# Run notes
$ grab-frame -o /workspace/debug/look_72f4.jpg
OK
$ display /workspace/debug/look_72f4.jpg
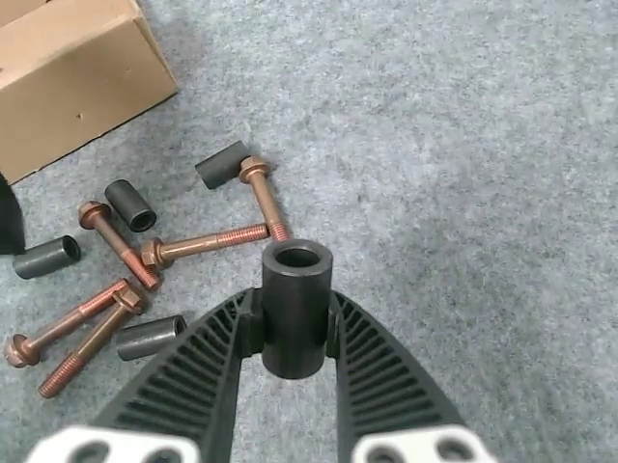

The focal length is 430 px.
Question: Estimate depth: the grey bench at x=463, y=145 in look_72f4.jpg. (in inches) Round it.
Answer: Somewhere near 11 in.

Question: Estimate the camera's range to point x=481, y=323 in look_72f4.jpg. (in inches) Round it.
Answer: Roughly 9 in.

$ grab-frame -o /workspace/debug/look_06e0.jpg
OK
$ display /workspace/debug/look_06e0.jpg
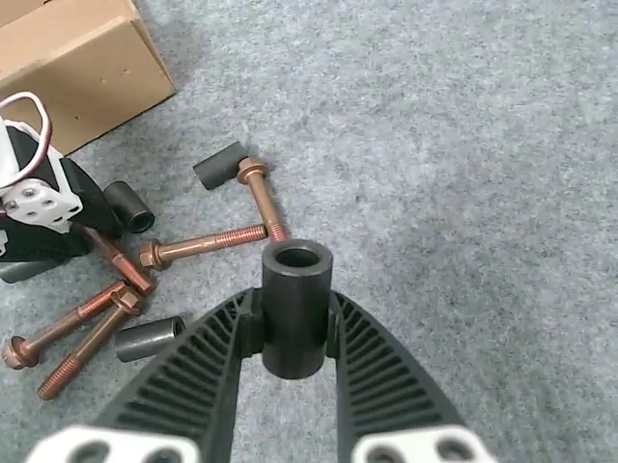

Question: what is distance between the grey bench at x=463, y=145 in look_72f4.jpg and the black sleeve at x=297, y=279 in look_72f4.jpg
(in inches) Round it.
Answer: Best guess: 8 in.

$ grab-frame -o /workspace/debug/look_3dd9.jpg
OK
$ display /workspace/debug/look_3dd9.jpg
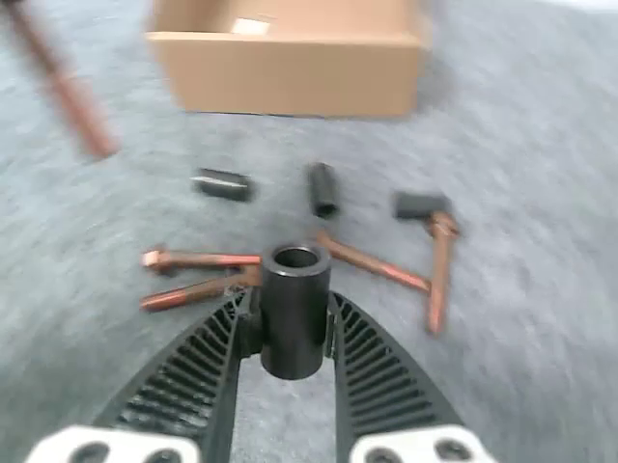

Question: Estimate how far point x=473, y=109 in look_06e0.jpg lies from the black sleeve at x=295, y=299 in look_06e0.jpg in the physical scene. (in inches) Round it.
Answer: Approximately 9 in.

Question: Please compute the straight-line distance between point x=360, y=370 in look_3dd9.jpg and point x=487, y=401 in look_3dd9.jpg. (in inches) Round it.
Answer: About 7 in, straight-line.

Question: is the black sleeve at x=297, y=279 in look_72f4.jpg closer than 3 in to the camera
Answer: No.

